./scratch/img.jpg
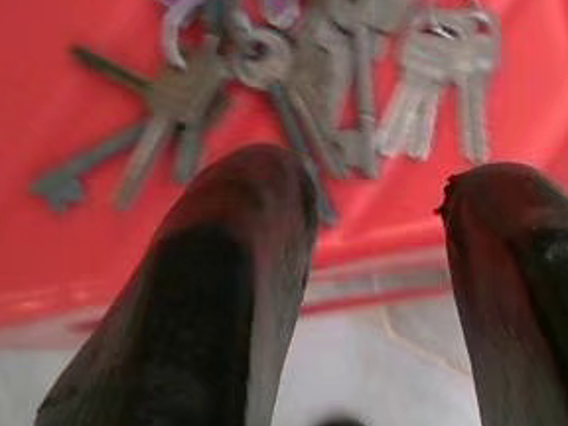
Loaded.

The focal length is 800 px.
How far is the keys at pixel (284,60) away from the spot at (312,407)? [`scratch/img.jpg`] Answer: As the crow flies, the keys at pixel (284,60) to the spot at (312,407) is 48.2 centimeters.
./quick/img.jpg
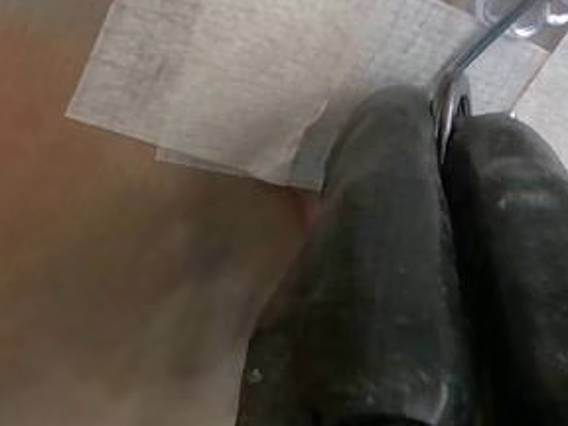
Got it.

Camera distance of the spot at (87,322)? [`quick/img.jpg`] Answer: The picture puts the spot at (87,322) at a depth of 11.7 centimeters.
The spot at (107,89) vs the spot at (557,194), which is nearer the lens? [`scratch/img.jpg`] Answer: Comparing the spot at (107,89) and the spot at (557,194), the smaller distance from the camera belongs to the spot at (557,194).
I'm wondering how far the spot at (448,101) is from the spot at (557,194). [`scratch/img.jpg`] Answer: From the spot at (557,194) to the spot at (448,101) it is 15.1 centimeters.
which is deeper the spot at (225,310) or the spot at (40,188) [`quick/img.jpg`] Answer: Of the spot at (225,310) and the spot at (40,188), the one with the larger depth is the spot at (225,310).
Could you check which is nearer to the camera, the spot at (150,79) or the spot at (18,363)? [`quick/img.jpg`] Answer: When the spot at (150,79) and the spot at (18,363) are compared by distance to the camera, the closer is the spot at (150,79).
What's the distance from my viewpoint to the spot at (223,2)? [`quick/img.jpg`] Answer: The distance between the camera and the spot at (223,2) comes out to 9.2 centimeters.
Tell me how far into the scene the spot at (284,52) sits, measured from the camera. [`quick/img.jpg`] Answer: The camera sees the spot at (284,52) at a depth of 10.0 centimeters.
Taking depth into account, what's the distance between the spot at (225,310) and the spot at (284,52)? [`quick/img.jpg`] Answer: Straight-line distance, the spot at (225,310) to the spot at (284,52): 4.7 centimeters.
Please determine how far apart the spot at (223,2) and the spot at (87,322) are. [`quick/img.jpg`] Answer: A string stretched from the spot at (223,2) to the spot at (87,322) would measure 5.2 centimeters.
